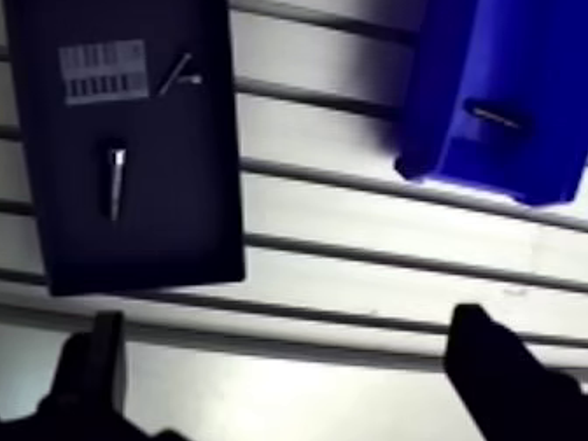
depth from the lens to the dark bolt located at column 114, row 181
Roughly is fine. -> Estimated at 40 centimeters.
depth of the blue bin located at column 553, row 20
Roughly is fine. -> Estimated at 41 centimeters.
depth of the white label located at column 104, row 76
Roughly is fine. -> Estimated at 38 centimeters.
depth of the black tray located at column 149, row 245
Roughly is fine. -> Estimated at 43 centimeters.
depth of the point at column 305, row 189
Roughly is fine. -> Estimated at 44 centimeters.
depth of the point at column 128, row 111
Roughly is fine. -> Estimated at 39 centimeters.
